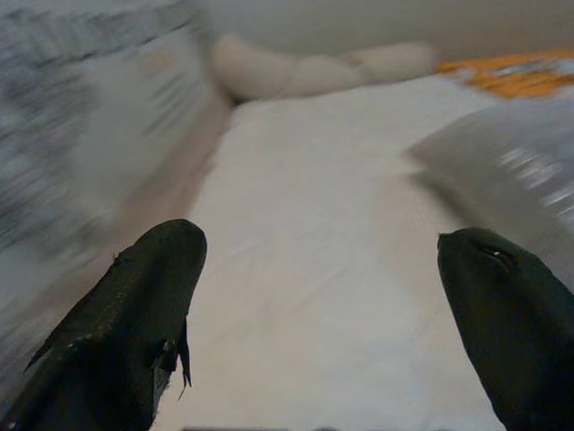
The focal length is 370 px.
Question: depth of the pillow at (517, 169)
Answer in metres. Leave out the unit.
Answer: 0.362

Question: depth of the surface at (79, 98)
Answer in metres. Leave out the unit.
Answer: 0.454

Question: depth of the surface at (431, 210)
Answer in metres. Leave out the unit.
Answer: 0.526

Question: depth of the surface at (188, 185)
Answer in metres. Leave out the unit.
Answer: 0.671

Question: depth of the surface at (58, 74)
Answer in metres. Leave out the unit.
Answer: 0.430

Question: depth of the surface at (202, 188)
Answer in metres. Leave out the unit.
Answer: 0.678

